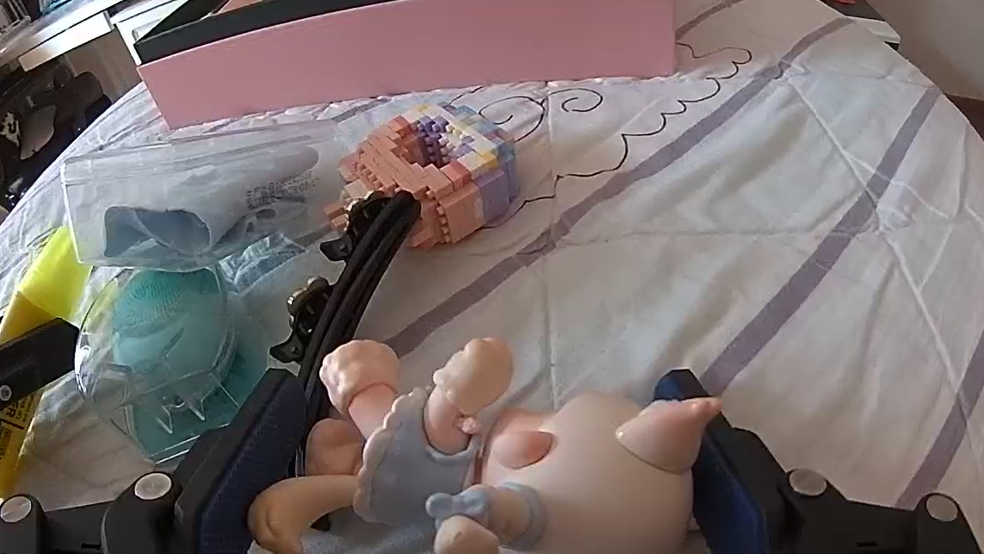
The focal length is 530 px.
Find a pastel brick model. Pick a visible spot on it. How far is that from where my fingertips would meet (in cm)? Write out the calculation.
Where the fingertips would meet: at (479, 386), depth ≈ 12.9 cm
Pastel brick model: at (440, 152), depth ≈ 16.8 cm
Ahead = object depth − fingertip depth = 16.8 − 12.9 = 3.9 cm
Right of the fingertips ≈ -1.2 cm
Down from the fingertips ≈ -6.4 cm
Straight-line distance = √(ahead² + right² + down²) = √(3.9² + (-1.2)² + (-6.4)²) = 7.6 cm
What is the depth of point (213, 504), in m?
0.064
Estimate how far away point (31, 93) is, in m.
1.255
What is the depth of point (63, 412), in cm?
13.7
